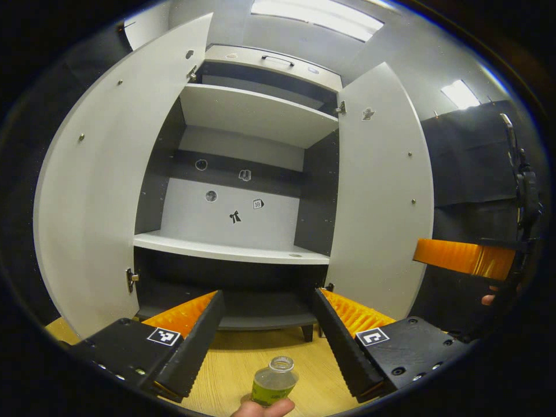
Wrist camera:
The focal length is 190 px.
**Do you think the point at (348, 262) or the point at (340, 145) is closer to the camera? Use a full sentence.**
Looking at the point at (348, 262) and the point at (340, 145), what sits nearer the lens is the point at (348, 262).

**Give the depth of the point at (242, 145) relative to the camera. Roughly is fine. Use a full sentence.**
The distance between the lens and the point at (242, 145) is 0.63 m.

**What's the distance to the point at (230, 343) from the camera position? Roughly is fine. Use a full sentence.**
The picture puts the point at (230, 343) at a depth of 0.39 m.

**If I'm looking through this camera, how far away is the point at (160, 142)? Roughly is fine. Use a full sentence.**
The camera is separated from the point at (160, 142) by 0.36 m.

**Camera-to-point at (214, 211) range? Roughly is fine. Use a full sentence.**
In camera coordinates, the point at (214, 211) has a depth of 0.60 m.

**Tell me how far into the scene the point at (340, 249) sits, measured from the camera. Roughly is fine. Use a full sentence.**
From where the picture was taken, the point at (340, 249) is about 0.40 m away.

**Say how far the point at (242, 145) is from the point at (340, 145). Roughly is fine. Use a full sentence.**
As the crow flies, the point at (242, 145) to the point at (340, 145) is 0.35 m.

